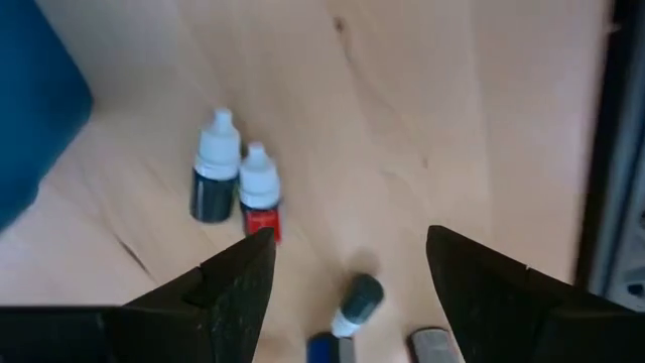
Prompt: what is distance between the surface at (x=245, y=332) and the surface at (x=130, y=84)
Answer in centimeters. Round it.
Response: 10 centimeters

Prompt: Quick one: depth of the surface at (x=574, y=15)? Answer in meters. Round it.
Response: 0.12 meters

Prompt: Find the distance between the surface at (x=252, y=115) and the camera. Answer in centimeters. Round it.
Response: 14 centimeters

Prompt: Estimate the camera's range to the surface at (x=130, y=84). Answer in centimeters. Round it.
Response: 12 centimeters

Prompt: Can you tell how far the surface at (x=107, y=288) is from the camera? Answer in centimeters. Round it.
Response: 19 centimeters

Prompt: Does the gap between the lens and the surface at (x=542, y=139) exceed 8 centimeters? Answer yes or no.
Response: yes

